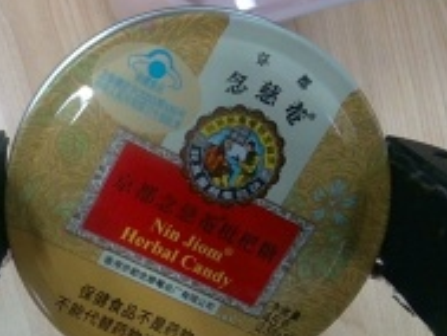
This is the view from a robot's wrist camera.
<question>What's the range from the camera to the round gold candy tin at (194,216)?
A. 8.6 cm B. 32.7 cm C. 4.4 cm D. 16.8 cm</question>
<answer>A.</answer>
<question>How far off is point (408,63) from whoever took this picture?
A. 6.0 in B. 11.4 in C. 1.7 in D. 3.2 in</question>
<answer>B.</answer>
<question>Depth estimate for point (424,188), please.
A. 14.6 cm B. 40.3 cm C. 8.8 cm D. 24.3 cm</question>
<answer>C.</answer>
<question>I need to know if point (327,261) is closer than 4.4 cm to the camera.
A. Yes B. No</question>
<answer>B.</answer>
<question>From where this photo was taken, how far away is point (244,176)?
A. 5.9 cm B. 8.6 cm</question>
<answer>B.</answer>
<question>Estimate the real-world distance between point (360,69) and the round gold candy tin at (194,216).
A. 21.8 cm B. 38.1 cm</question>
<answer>A.</answer>
